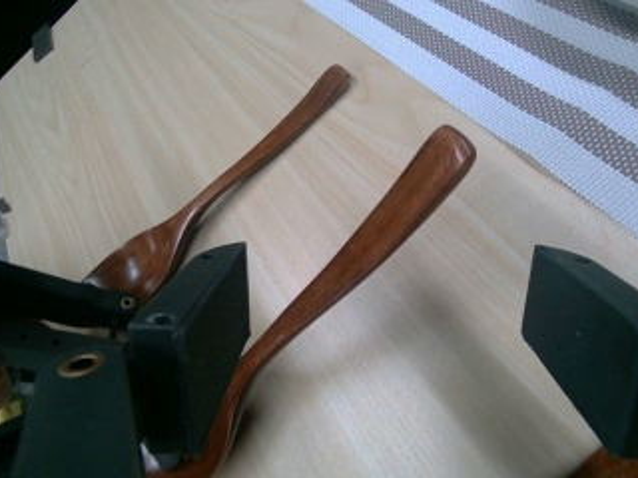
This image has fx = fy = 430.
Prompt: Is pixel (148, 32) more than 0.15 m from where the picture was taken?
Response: Yes

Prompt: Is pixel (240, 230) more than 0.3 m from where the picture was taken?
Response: No

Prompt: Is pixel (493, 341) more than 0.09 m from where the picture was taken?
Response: Yes

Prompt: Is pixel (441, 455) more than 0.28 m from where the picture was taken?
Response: No

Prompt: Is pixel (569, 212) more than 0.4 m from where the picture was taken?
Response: No

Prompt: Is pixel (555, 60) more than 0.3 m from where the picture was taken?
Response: No

